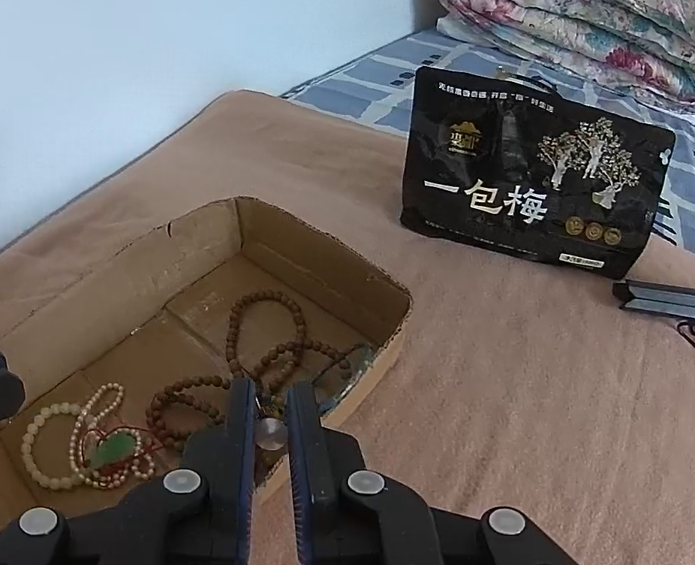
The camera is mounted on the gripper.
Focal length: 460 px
<question>Find the distance between the box at <125, 267> and the green pendant at <115, 448>. I need it in meters.</question>
<answer>~0.124 m</answer>
<question>Can you estimate how far the spot at <561, 359> is from the spot at <266, 1> in meters?</question>
<answer>Roughly 0.577 m in a straight line.</answer>
<question>Report the depth value at the box at <125, 267>. I need it in meters.</question>
<answer>Looks like 0.289 m.</answer>
<question>Please report the distance between the lens and the spot at <108, 294>. I need it in meters.</question>
<answer>Its depth is about 0.283 m.</answer>
<question>What's the distance from my viewpoint to the green pendant at <115, 448> in meters?</question>
<answer>It's 0.233 m away.</answer>
<question>What's the z-distance of the spot at <227, 122> from the camera in meters?</question>
<answer>Roughly 0.529 m.</answer>
